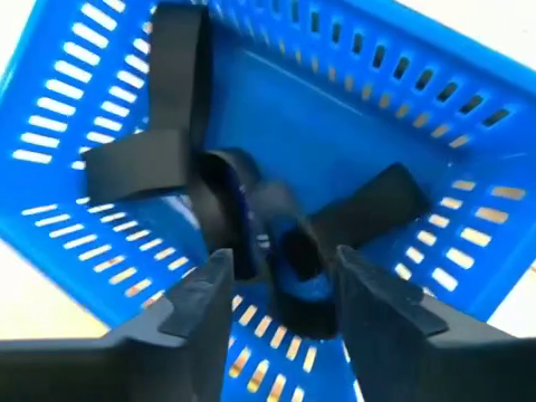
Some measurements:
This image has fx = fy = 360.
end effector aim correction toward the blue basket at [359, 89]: 1.0in right, 1.9in up
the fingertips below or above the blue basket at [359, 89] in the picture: below
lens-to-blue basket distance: 4.9in
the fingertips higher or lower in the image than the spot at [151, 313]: higher
